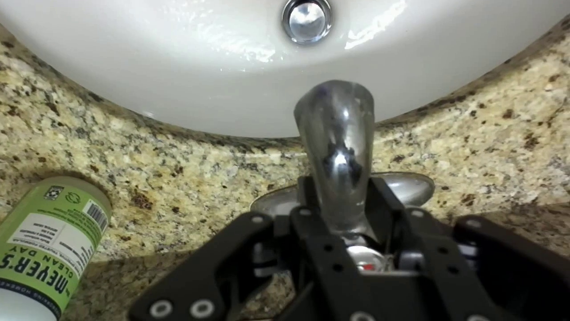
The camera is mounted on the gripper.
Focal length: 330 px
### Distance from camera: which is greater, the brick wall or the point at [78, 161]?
not visible

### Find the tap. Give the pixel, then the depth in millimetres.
[338, 133], 149 mm

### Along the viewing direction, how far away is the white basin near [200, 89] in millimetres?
248 mm

